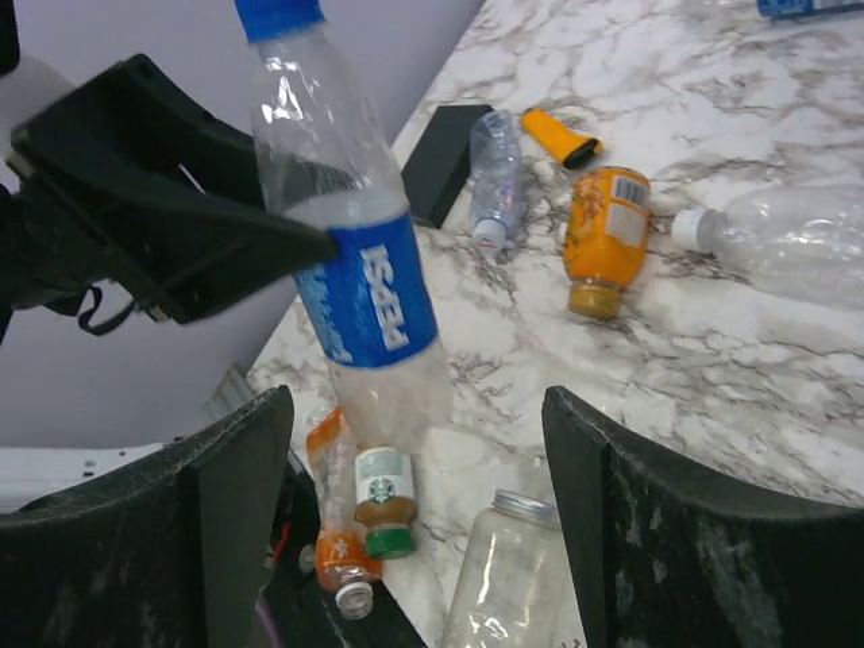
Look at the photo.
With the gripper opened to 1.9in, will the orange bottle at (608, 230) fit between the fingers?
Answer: No.
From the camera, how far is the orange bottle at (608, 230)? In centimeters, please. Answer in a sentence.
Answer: The orange bottle at (608, 230) appears at a camera distance of 40.8cm.
